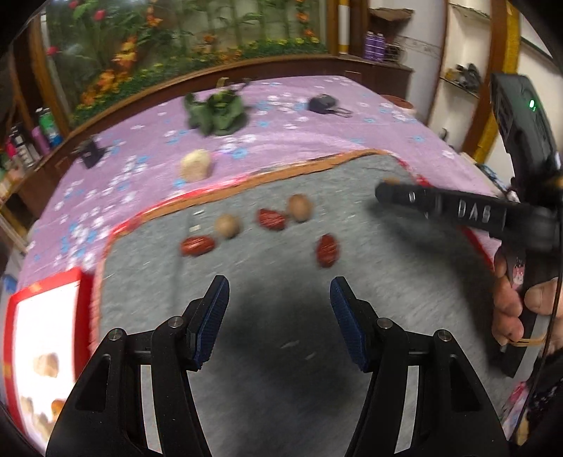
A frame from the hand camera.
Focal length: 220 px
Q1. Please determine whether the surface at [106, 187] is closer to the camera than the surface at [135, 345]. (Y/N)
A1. N.

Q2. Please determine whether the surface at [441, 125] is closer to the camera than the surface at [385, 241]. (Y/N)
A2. N.

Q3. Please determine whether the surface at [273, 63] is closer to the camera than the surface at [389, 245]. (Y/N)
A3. N.

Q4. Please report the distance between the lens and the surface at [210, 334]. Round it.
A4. 8 cm.

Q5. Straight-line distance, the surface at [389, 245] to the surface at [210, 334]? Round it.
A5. 17 cm.

